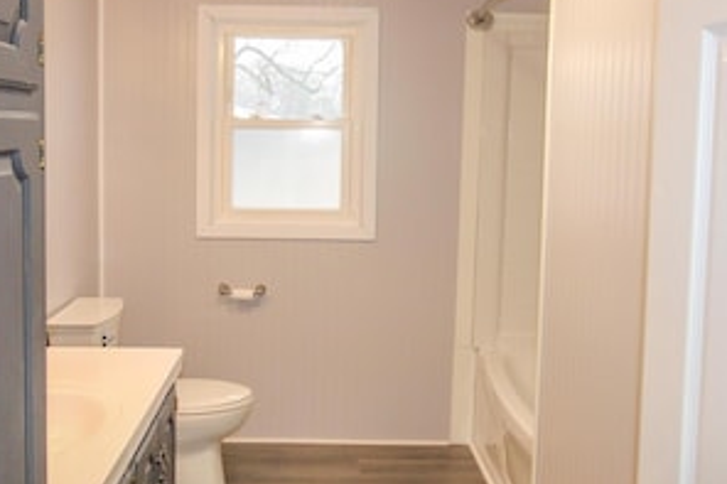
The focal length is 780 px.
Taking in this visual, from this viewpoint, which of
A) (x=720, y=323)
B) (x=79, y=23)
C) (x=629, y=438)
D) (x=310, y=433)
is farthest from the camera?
(x=310, y=433)

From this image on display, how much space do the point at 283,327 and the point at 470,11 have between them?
176 cm

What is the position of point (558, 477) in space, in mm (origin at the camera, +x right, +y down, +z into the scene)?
(524, 631, 2125)

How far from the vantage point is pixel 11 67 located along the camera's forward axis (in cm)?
103

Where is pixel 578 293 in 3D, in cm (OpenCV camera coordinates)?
(53, 13, 195)

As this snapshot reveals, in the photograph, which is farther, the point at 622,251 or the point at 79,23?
the point at 79,23

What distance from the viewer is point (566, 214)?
2036 mm

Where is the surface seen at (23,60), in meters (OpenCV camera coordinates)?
(-0.48, -0.26, 1.08)

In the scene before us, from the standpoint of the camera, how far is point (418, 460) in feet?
12.3

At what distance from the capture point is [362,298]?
3.81 meters

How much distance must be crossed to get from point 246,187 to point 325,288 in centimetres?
63

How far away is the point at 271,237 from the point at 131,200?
27.1 inches

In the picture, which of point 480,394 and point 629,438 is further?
point 480,394

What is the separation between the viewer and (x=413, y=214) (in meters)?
3.77

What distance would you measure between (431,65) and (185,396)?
1866 millimetres

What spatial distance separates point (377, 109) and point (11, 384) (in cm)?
279

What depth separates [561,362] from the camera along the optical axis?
2.08 metres

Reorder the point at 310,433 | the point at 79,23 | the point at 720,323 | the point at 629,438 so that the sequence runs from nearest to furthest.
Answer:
the point at 720,323 < the point at 629,438 < the point at 79,23 < the point at 310,433

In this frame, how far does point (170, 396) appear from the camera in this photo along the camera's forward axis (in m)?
2.45

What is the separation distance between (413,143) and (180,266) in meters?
1.27

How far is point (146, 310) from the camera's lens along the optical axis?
3.77m

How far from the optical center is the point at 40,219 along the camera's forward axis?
3.76ft

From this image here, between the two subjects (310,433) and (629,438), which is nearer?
(629,438)
